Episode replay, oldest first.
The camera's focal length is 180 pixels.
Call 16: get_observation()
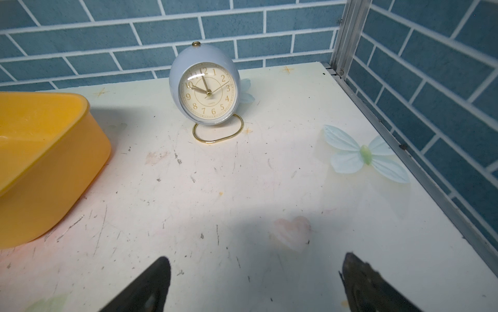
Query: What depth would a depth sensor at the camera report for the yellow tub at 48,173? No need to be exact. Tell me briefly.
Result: 6 inches or so.
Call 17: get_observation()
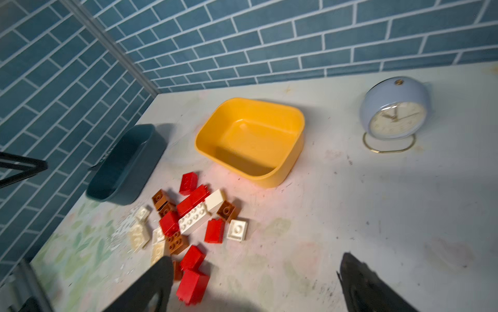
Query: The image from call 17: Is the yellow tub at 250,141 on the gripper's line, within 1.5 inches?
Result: no
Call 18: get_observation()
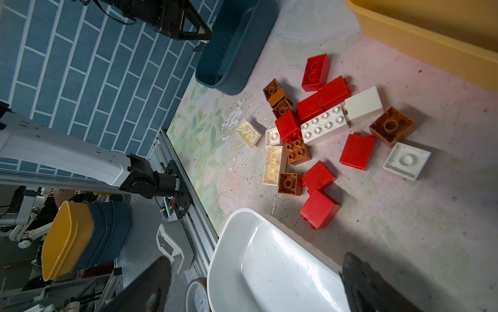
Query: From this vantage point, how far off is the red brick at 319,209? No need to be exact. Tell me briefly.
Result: It's roughly 9 inches from the lens.
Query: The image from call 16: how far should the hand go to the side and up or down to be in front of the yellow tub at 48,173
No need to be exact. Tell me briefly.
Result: The offset is 7 inches left and 0 inches up.
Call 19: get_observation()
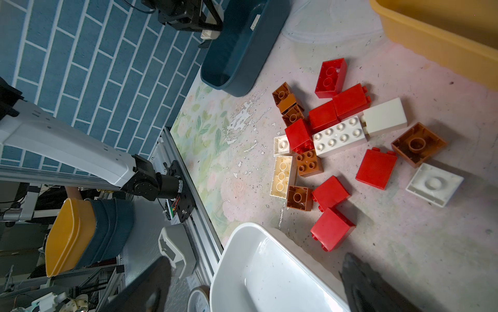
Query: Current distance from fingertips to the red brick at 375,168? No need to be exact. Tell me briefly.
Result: I estimate 8 inches.
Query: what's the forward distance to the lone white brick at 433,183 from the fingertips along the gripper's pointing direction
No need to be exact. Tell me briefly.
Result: Approximately 4 inches.
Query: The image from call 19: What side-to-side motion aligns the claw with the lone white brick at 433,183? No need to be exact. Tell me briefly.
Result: 7 inches right or so.
